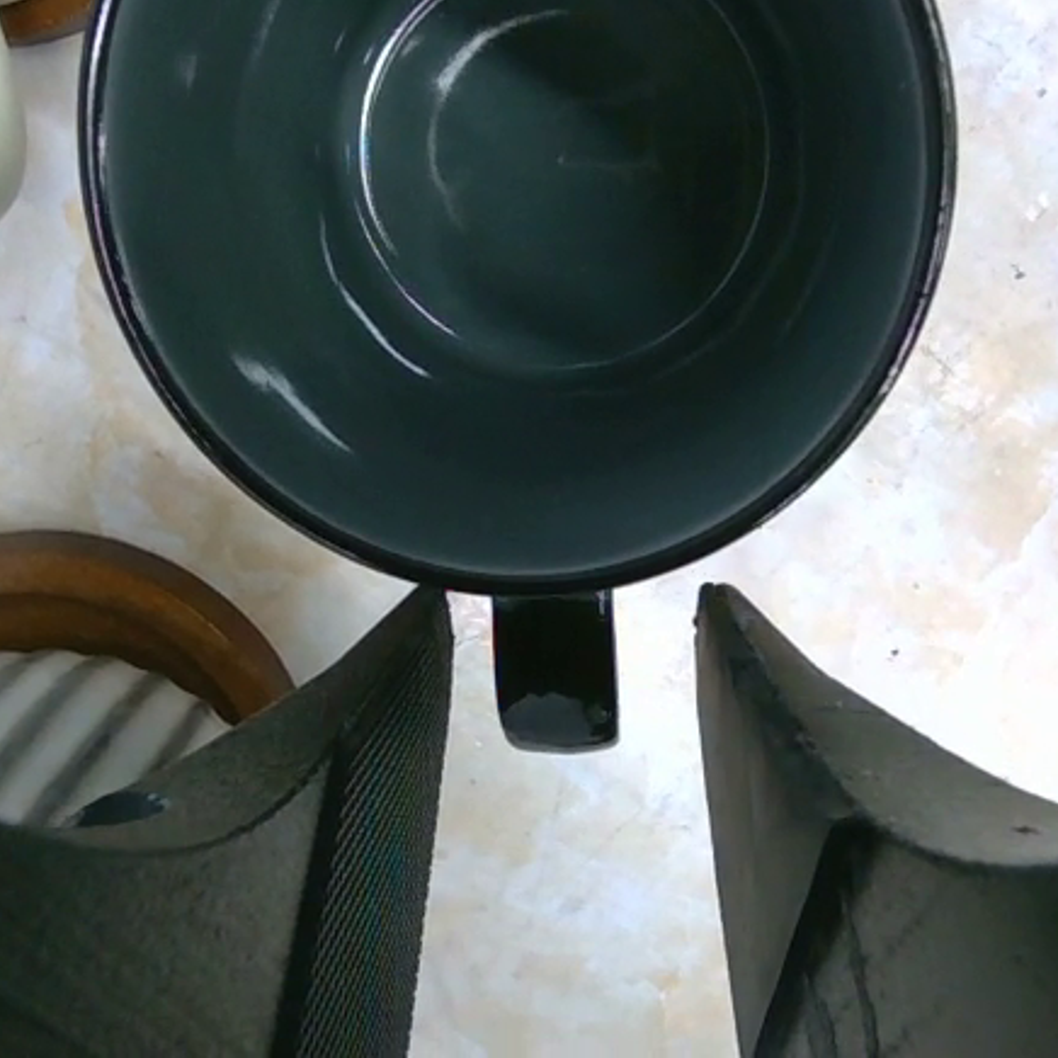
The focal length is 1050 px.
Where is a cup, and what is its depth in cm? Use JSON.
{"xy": [522, 137], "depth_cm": 12.5}
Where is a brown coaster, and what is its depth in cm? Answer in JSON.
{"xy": [30, 590], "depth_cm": 21.9}
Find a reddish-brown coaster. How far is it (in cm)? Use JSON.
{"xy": [37, 20], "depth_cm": 18.4}
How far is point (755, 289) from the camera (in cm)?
12.4
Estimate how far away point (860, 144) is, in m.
0.108
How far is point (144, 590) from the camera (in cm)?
22.1
